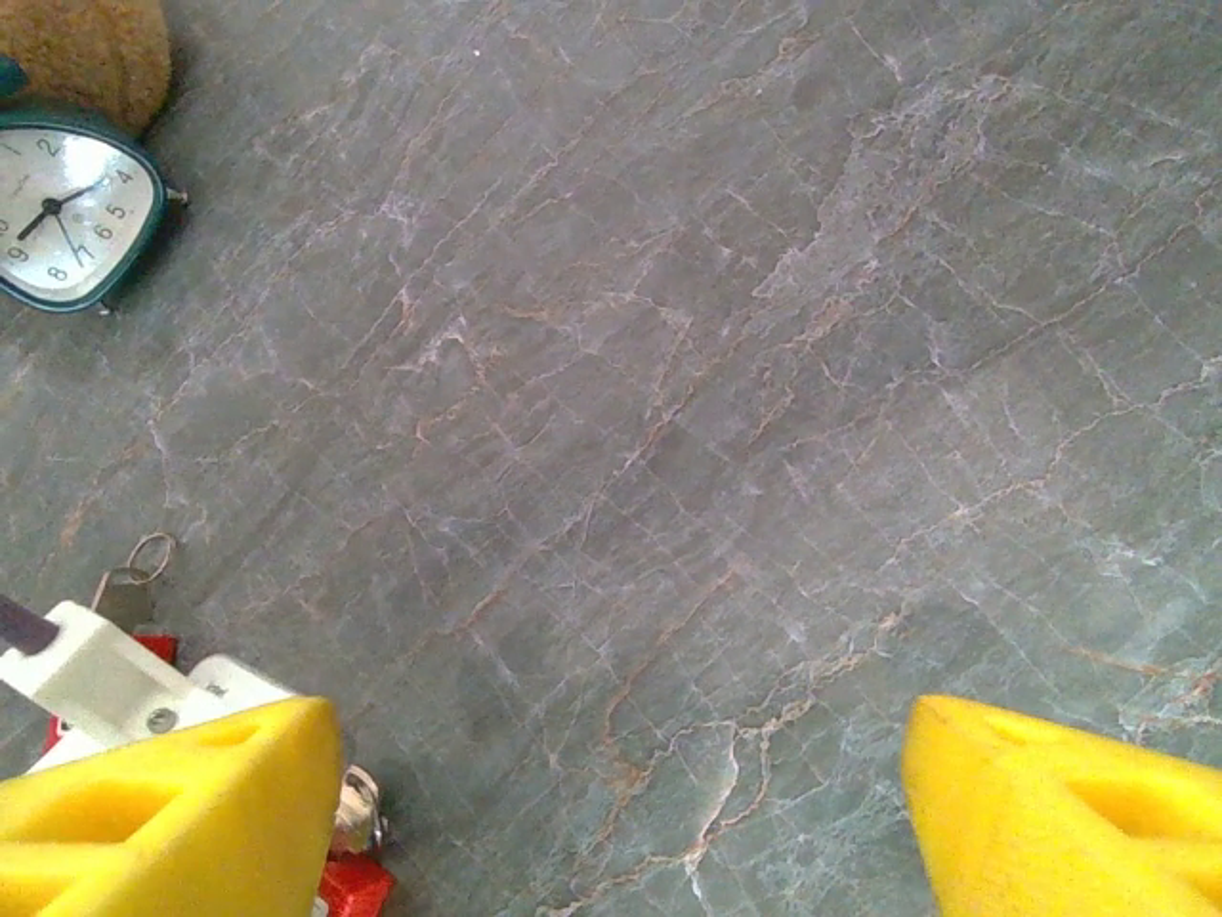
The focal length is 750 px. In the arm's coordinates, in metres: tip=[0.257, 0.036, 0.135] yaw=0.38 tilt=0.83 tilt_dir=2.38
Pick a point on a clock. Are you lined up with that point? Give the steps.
Clock: at (86, 195)
Going straight down, the gripper lands at: (806, 697)
Gap right in the picture: about -0.292 m
Gap up in the picture: about 0.208 m
Picture right, in the arm's axes = (cos(yaw), sin(yaw)) = (cos(0.38), sin(0.38)) = (0.929, 0.371)
Picture up, in the arm's axes = (-sin(yaw), cos(yaw)) = (-0.371, 0.929)
Move = gap right * picture right + gap up * picture up = -0.292 * (0.929, 0.371) + 0.208 * (-0.371, 0.929) = (-0.348, 0.085) m
Target = tip + move = (0.257, 0.036) + (-0.348, 0.085) = (-0.091, 0.121) m
Length of the move = sqrt((-0.348)^2 + 0.085^2) = 0.358 m
Lined up (within 0.02 m)? 0.358 >= 0.02, so no
